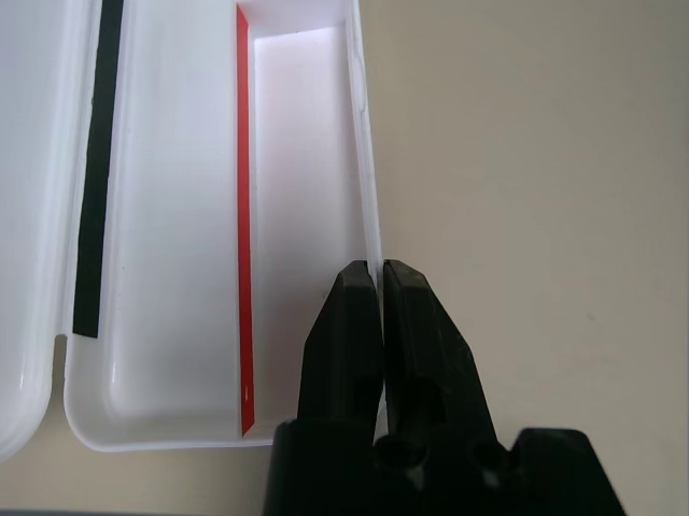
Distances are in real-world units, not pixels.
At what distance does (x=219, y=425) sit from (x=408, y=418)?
6.3cm

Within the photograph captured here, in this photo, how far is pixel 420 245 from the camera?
140 mm

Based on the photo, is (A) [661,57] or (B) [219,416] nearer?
(B) [219,416]

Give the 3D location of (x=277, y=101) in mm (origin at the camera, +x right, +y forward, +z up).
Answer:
(-23, 147, 55)

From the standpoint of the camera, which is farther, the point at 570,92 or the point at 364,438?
the point at 570,92

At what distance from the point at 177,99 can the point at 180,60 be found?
0.048 ft

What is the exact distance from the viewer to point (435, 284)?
13.8cm

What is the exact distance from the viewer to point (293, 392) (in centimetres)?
12.4

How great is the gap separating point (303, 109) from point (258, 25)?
36 millimetres

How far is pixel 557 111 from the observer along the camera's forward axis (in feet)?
0.492

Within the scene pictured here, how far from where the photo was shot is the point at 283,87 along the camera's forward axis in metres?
0.148

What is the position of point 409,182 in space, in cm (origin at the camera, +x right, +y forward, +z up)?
(2.2, 14.5, 2.6)

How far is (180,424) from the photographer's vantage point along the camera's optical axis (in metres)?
0.119

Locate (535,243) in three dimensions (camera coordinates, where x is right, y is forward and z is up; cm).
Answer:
(6.3, 14.0, 0.5)

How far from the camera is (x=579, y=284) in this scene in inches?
5.38

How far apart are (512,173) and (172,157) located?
11.5 cm

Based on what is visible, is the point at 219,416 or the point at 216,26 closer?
the point at 219,416

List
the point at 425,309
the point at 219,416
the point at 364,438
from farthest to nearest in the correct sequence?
1. the point at 219,416
2. the point at 425,309
3. the point at 364,438

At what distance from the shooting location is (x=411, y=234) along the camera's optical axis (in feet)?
0.463

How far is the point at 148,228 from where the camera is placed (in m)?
0.135

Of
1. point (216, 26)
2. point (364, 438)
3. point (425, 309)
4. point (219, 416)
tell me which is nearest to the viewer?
point (364, 438)

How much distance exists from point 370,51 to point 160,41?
74 mm

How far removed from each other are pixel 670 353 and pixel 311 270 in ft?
0.375
